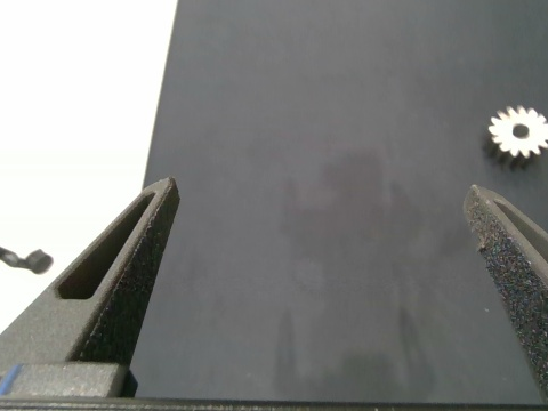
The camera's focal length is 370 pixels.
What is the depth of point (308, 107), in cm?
41.6
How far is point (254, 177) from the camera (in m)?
0.400
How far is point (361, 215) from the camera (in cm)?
36.5
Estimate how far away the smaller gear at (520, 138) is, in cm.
33.6
